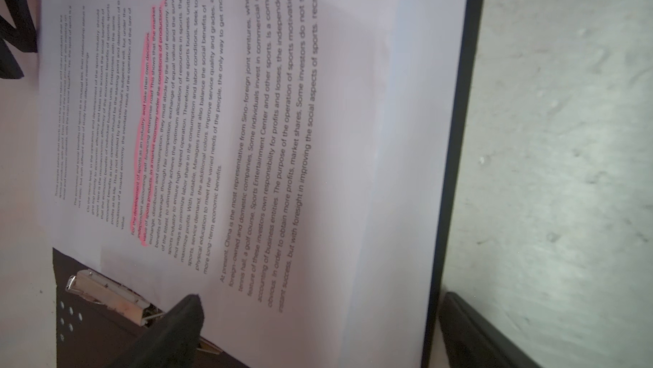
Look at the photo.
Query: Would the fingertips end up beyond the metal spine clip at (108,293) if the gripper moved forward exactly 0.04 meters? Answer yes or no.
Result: No.
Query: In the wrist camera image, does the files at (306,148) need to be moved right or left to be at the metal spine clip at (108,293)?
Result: Left.
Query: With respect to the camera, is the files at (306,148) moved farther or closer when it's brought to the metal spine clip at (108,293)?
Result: Farther.
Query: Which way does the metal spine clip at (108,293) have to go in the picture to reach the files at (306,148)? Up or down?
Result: Up.
